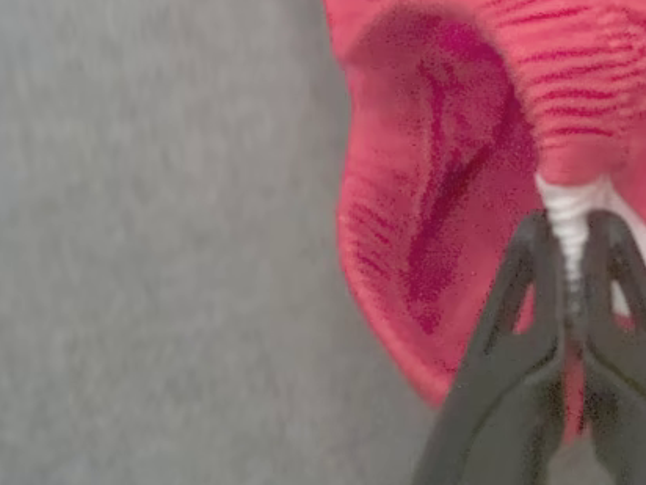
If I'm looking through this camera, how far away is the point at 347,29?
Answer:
163 mm, roughly.
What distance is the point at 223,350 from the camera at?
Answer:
169 mm from the camera.
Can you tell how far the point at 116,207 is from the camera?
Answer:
I'd say 176 mm.
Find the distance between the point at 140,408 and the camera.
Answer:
165 mm or so.
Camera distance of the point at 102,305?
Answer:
The point at 102,305 sits about 170 mm away.
